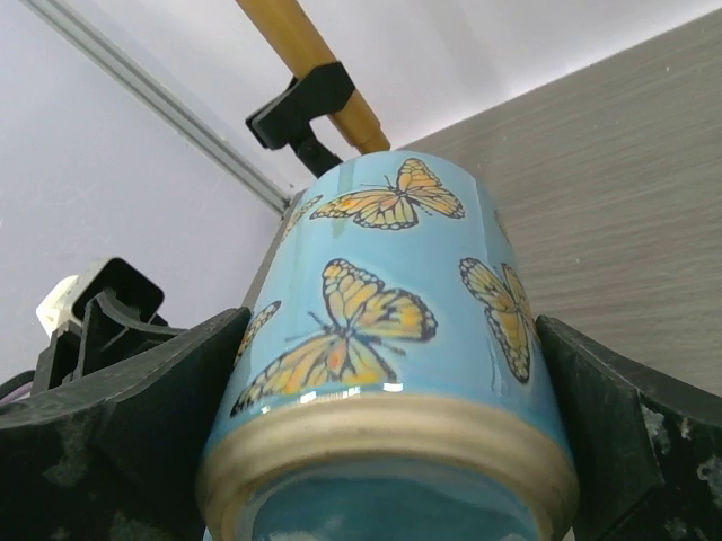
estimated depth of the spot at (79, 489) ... 0.07 m.
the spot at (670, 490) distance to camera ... 0.07 m.
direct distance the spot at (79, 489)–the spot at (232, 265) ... 0.77 m.
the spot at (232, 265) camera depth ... 0.83 m.
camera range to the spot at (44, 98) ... 0.68 m.
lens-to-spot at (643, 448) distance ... 0.08 m.
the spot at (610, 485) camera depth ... 0.09 m.
